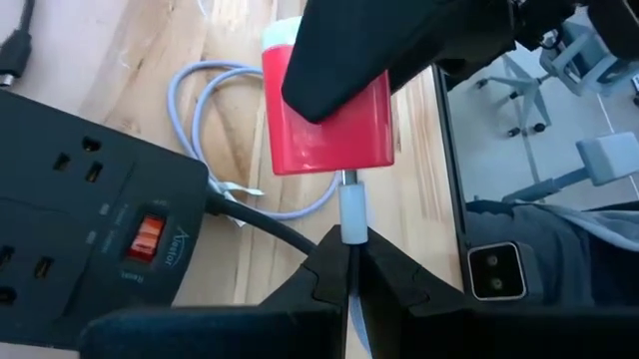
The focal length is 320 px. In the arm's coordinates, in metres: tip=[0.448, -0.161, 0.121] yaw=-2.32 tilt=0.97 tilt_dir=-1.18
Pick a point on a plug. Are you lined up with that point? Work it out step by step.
Plug: at (16, 46)
Where the gripper would land, going straight down: (247, 289)
Error right in the picture ≈ -0.143 m
Error up in the picture ≈ 0.110 m
Picture right, in the arm's axes = (cos(yaw), sin(yaw)) = (cos(-2.32), sin(-2.32)) = (-0.681, -0.732)
Picture up, in the arm's axes = (-sin(yaw), cos(yaw)) = (0.732, -0.681)
Move = error right × picture right + error up × picture up = -0.143 × (-0.681, -0.732) + 0.110 × (0.732, -0.681) = (0.178, 0.030) m
Target = tip + move = (0.448, -0.161) + (0.178, 0.030) = (0.626, -0.131) m
Length of the move = √(0.178² + 0.030²) = 0.181 m
Lined up (within 0.02 m)? 0.181 ≥ 0.02, so no
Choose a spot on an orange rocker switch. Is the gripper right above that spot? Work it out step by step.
Orange rocker switch: at (143, 248)
Where the gripper would land, going straight down: (247, 289)
Error right in the picture ≈ -0.059 m
Error up in the picture ≈ 0.008 m
Picture right, in the arm's axes = (cos(yaw), sin(yaw)) = (cos(-2.32), sin(-2.32)) = (-0.681, -0.732)
Picture up, in the arm's axes = (-sin(yaw), cos(yaw)) = (0.732, -0.681)
Move = error right × picture right + error up × picture up = -0.059 × (-0.681, -0.732) + 0.008 × (0.732, -0.681) = (0.046, 0.038) m
Target = tip + move = (0.448, -0.161) + (0.046, 0.038) = (0.494, -0.123) m
Length of the move = √(0.046² + 0.038²) = 0.060 m
Lined up (within 0.02 m)? 0.060 ≥ 0.02, so no
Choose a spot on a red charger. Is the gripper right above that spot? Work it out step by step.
Red charger: at (344, 144)
Where the gripper would land, going straight down: (247, 289)
Error right in the picture ≈ -0.026 m, after correcting for the viewing angle (in raw pixels, the point is right of the landing spot)
Error up in the picture ≈ 0.009 m
Picture right, in the arm's axes = (cos(yaw), sin(yaw)) = (cos(-2.32), sin(-2.32)) = (-0.681, -0.732)
Picture up, in the arm's axes = (-sin(yaw), cos(yaw)) = (0.732, -0.681)
Move = error right × picture right + error up × picture up = -0.026 × (-0.681, -0.732) + 0.009 × (0.732, -0.681) = (0.024, 0.013) m
Target = tip + move = (0.448, -0.161) + (0.024, 0.013) = (0.472, -0.148) m
Length of the move = √(0.024² + 0.013²) = 0.027 m
Lined up (within 0.02 m)? 0.027 ≥ 0.02, so no
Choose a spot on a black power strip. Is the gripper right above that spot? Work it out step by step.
Black power strip: at (103, 194)
Where the gripper would land, going straight down: (247, 289)
Error right in the picture ≈ -0.080 m
Error up in the picture ≈ 0.029 m
Picture right, in the arm's axes = (cos(yaw), sin(yaw)) = (cos(-2.32), sin(-2.32)) = (-0.681, -0.732)
Picture up, in the arm's axes = (-sin(yaw), cos(yaw)) = (0.732, -0.681)
Move = error right × picture right + error up × picture up = -0.080 × (-0.681, -0.732) + 0.029 × (0.732, -0.681) = (0.076, 0.039) m
Target = tip + move = (0.448, -0.161) + (0.076, 0.039) = (0.524, -0.122) m
Length of the move = √(0.076² + 0.039²) = 0.085 m
Lined up (within 0.02 m)? 0.085 ≥ 0.02, so no
